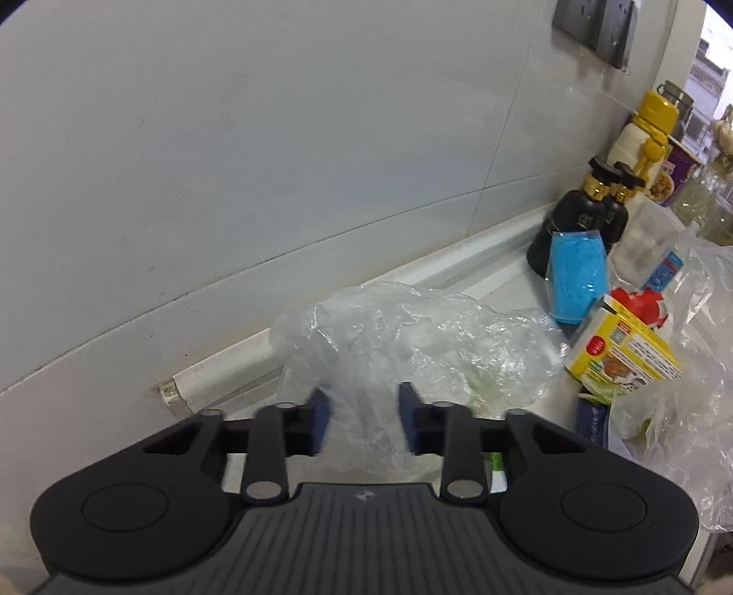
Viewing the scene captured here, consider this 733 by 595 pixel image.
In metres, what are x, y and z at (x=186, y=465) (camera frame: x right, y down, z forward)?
(-0.040, 0.036, 0.062)

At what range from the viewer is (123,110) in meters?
0.064

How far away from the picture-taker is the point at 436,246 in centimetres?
23.7

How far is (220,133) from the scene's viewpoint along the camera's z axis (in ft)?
0.297

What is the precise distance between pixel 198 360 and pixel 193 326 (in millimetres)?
27

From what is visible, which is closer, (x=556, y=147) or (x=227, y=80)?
(x=227, y=80)

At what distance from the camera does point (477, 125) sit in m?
0.167

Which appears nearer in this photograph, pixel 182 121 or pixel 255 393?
pixel 182 121

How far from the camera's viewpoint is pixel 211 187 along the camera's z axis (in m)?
0.103

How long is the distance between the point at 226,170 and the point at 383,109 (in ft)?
0.227

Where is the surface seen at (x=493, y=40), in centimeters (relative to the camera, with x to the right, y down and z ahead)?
(6.5, -13.6, 12.2)

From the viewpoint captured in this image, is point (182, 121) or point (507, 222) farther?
point (507, 222)

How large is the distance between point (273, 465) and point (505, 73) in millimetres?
211

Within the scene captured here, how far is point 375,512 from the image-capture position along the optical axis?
5.2 cm

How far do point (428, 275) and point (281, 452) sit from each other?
18.5 centimetres

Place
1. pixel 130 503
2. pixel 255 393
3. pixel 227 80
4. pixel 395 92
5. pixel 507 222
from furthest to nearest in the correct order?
pixel 507 222, pixel 255 393, pixel 395 92, pixel 227 80, pixel 130 503

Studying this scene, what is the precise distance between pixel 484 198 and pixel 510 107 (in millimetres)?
75

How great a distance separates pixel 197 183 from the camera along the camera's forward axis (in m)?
0.098

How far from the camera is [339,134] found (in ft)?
0.397

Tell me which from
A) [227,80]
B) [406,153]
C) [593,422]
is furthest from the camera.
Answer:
[593,422]

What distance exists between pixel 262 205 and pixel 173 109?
5.5 centimetres

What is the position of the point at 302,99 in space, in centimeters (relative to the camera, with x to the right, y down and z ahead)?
(-2.2, -7.2, 10.0)

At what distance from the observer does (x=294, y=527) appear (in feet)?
0.155
